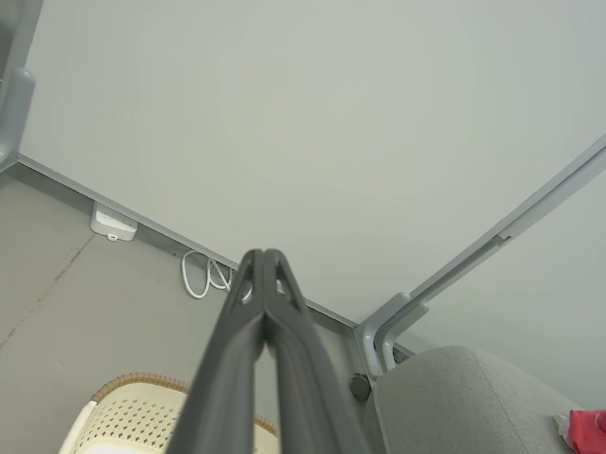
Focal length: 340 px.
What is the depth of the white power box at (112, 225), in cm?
71.0
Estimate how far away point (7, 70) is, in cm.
56.9
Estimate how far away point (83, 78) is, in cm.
57.8
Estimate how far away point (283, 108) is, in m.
0.61
